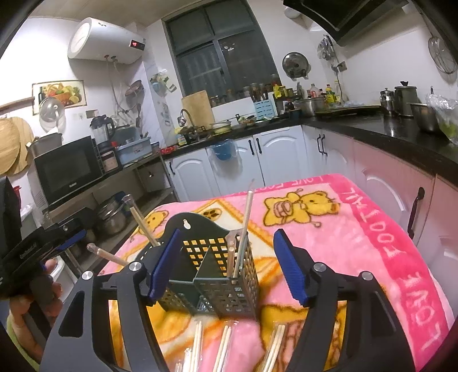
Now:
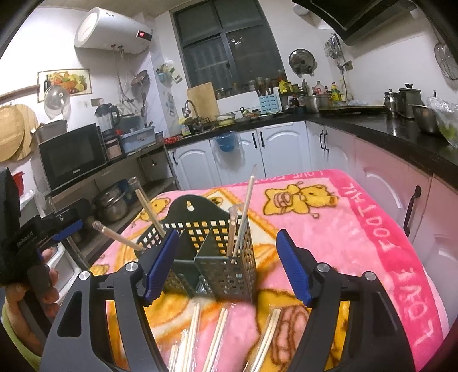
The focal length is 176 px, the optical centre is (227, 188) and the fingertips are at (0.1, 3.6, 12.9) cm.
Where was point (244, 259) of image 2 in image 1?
[245, 276]
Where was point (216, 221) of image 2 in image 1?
[214, 239]
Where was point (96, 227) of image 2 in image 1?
[90, 249]
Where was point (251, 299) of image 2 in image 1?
[254, 316]
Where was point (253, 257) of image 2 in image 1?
[255, 273]
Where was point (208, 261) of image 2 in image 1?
[207, 282]
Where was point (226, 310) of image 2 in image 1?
[229, 328]
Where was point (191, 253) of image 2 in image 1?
[191, 271]
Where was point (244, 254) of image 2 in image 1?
[245, 271]
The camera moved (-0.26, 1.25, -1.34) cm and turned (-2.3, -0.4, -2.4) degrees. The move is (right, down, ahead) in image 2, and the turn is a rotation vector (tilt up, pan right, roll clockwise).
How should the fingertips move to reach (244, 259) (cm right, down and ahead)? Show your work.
In image 1: (245, 276)
Lens distortion: too large to triangulate
Estimated depth ≈ 20.7 cm
Right of the camera ≈ 2.2 cm
Down from the camera ≈ 8.9 cm
Offset = (right, down, depth) - fingertips = (2.2, 8.9, 20.7) - (0.1, 3.6, 12.9) = (2.1, 5.3, 7.8) cm
Between the fingers? no
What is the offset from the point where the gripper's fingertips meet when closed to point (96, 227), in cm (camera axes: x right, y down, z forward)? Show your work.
In image 1: (90, 249)
Lens distortion: too large to triangulate
Estimated depth ≈ 18.6 cm
Right of the camera ≈ -17.7 cm
Down from the camera ≈ 5.3 cm
Offset = (right, down, depth) - fingertips = (-17.7, 5.3, 18.6) - (0.1, 3.6, 12.9) = (-17.8, 1.7, 5.7) cm
Between the fingers? no
